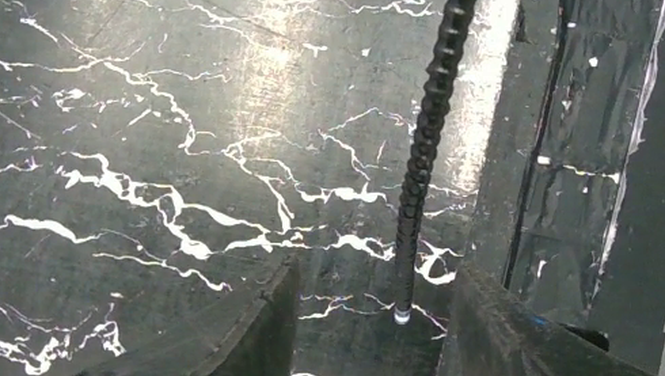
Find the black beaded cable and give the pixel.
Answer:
[434, 101]

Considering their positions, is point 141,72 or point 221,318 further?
point 141,72

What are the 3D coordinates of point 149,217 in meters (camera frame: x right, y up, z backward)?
(-0.124, -0.021, -0.414)

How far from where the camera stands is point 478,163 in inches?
15.97

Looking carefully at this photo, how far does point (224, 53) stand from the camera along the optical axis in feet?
1.332

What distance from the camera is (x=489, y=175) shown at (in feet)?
1.333

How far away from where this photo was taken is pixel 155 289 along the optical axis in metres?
0.416

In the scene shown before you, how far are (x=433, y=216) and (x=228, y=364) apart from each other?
1.099ft

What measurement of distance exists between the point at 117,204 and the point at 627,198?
356mm

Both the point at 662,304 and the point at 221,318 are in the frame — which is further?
the point at 662,304

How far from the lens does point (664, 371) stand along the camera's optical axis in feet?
1.333

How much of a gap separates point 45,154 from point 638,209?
16.29 inches

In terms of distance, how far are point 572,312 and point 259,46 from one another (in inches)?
11.36

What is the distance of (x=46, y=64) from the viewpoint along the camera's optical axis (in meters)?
0.410

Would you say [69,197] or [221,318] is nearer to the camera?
[221,318]

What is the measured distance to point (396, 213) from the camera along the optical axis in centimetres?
40.8

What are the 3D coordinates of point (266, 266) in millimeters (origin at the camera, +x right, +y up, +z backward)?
(-45, -55, -414)

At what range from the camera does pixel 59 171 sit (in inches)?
16.29
